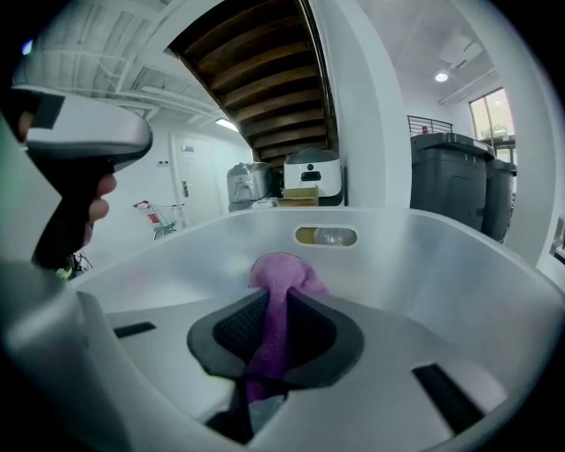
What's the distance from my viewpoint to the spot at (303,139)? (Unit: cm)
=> 182.0
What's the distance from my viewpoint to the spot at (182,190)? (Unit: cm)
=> 214.3
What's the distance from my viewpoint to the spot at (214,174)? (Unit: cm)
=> 284.6
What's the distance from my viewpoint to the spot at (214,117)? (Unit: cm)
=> 197.2
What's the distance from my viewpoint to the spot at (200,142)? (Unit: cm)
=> 234.5
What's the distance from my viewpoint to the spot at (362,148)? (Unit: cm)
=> 57.0
